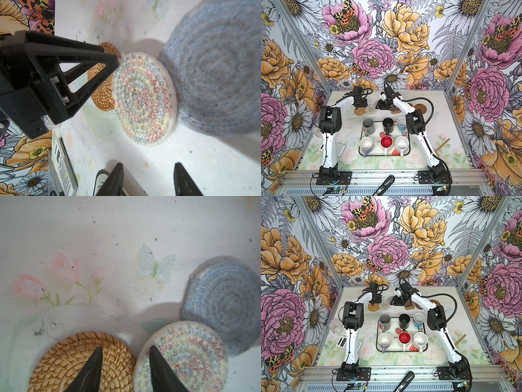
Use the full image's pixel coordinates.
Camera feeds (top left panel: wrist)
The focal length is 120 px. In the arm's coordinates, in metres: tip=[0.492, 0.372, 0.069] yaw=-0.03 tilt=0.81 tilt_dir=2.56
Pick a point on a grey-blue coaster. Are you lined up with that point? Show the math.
Grey-blue coaster: at (238, 63)
Going straight down, the gripper lands at: (177, 146)
Error right in the picture ≈ 0.050 m
Error up in the picture ≈ 0.076 m
Picture right, in the arm's axes = (cos(yaw), sin(yaw)) = (cos(-0.03), sin(-0.03)) = (1.000, -0.030)
Picture up, in the arm's axes = (-sin(yaw), cos(yaw)) = (0.030, 1.000)
Move = error right × picture right + error up × picture up = 0.050 × (1.000, -0.030) + 0.076 × (0.030, 1.000) = (0.052, 0.074) m
New position = tip + move = (0.492, 0.372) + (0.052, 0.074) = (0.544, 0.446) m
Length of the move = √(0.052² + 0.074²) = 0.090 m
Lined up (within 0.02 m)? 0.090 ≥ 0.02, so no
